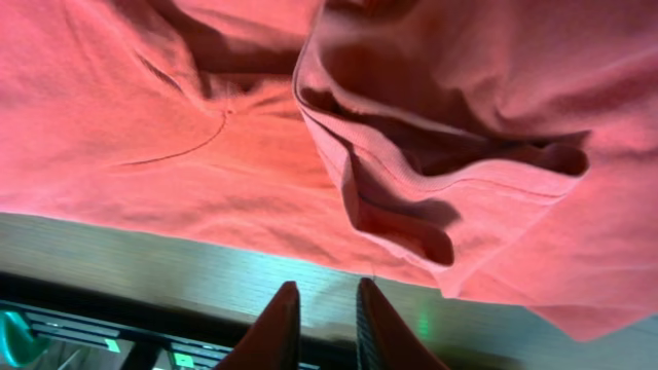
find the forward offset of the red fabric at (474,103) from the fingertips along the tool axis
The red fabric at (474,103): 4 cm.
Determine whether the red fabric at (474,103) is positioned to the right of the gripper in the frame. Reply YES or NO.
YES
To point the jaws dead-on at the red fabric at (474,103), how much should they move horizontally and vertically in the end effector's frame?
You'd move 5 cm right and 5 cm up.
